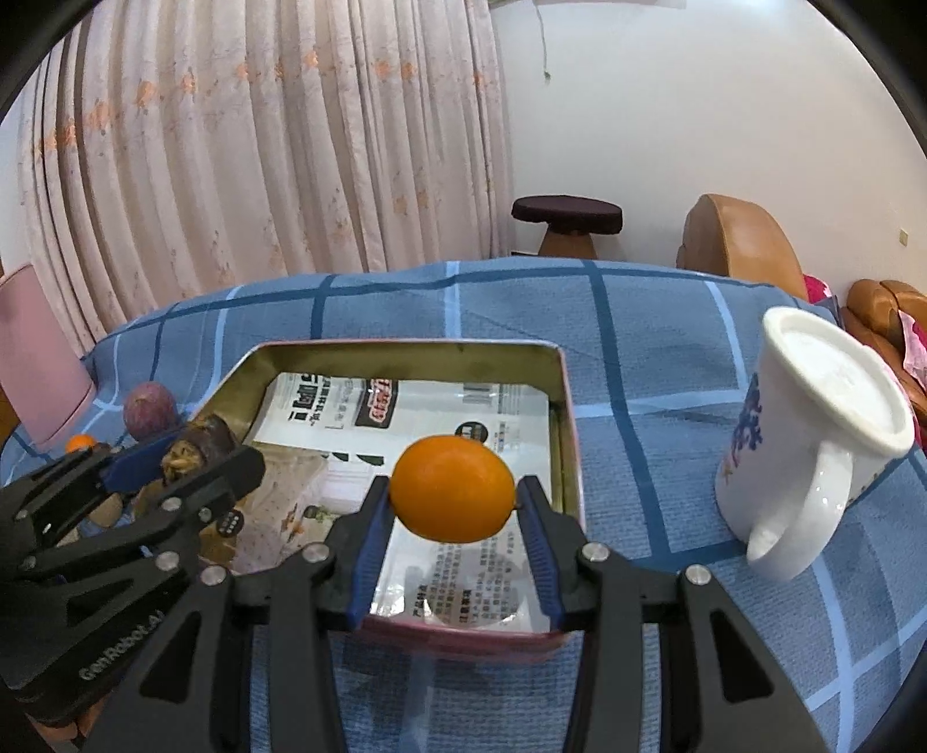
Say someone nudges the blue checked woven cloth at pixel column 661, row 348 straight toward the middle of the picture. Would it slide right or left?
left

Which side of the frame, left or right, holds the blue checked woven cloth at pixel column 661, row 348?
right

